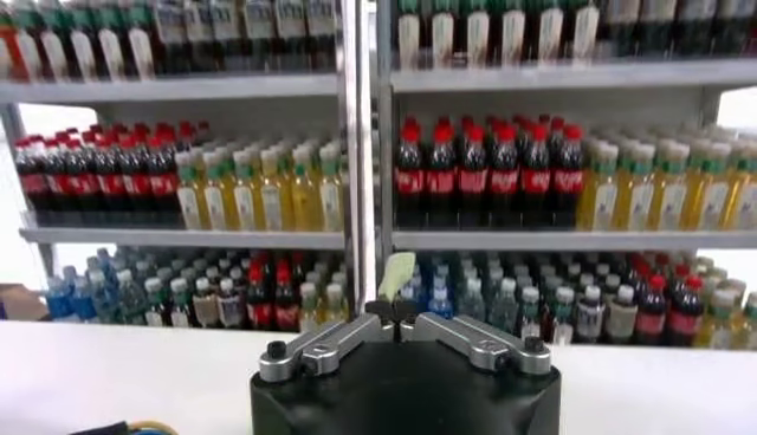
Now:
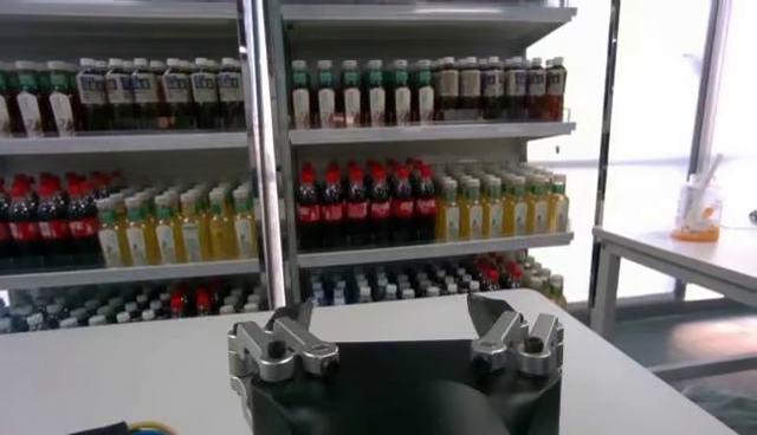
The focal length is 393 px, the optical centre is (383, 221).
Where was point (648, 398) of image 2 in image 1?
out of view
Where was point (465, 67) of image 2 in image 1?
out of view
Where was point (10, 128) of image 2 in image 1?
[95, 71]
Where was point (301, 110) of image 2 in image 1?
[407, 45]
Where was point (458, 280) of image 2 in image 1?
[599, 281]
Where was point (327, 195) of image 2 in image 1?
[434, 159]
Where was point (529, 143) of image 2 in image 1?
[724, 95]
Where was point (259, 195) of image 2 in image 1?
[349, 156]
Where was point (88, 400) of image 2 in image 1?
out of view
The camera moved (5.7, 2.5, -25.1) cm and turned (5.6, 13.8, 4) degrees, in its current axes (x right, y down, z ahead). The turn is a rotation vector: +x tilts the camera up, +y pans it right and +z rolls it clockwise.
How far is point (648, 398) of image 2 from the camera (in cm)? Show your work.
Match in image 1: out of view, so can't triangulate
Estimated depth: about 40.3 cm
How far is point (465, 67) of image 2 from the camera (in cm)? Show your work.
Match in image 1: out of view, so can't triangulate
Estimated depth: about 117.5 cm
